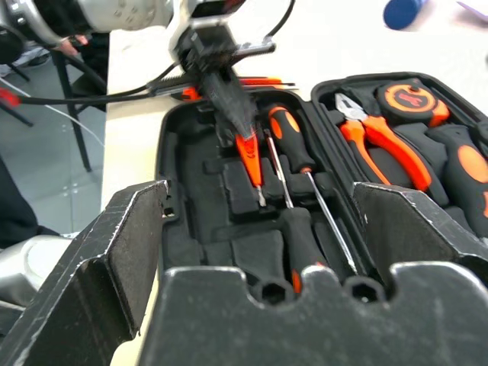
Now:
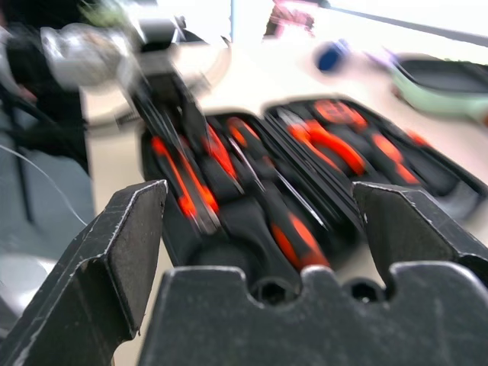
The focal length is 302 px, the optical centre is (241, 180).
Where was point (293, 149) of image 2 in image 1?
[339, 155]
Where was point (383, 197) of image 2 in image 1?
on the gripper
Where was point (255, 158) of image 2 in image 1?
[288, 166]
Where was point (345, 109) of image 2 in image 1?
[422, 95]
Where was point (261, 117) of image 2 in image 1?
[306, 104]
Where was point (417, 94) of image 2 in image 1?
out of view
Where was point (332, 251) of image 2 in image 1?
hidden
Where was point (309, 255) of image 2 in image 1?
hidden
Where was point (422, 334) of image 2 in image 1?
on the gripper
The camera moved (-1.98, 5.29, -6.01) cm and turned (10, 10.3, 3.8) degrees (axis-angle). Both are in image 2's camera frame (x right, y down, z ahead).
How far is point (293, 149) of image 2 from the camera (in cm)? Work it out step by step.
Same point in image 1: (339, 155)
Lens distortion: small
With the camera's turn undone = (339, 155) rotated by (-10, -10.3, -3.8) degrees = (282, 203)
Parallax in y = 203 - 149 = 54 px
Pixels from centre = 203 - 180 = 23 px
Depth = (focal length · move down - pixels from centre · move ahead) / parallax = (302 · 5.29 - 23 · (-6.01)) / 54 = (1597.58 - (-138.23)) / 54 = 1735.81 / 54 = 32.1 cm
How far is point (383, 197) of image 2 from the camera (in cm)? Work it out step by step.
Same point in image 1: it moves with the camera, so can't triangulate
Depth by eye ≈ 8.4 cm
